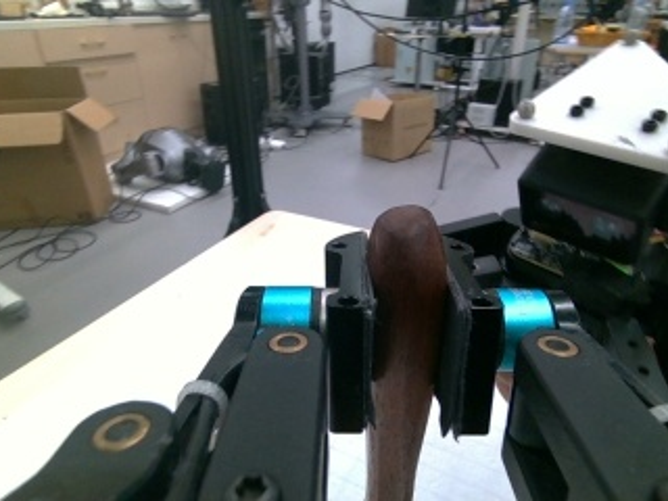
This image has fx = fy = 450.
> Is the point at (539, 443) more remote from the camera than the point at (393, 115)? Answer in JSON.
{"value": false}
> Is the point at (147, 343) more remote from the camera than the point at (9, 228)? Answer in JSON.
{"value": false}
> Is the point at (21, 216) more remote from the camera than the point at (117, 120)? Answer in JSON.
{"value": false}
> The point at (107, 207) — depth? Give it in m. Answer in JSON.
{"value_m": 2.28}
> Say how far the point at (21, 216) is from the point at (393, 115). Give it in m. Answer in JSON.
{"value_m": 2.02}
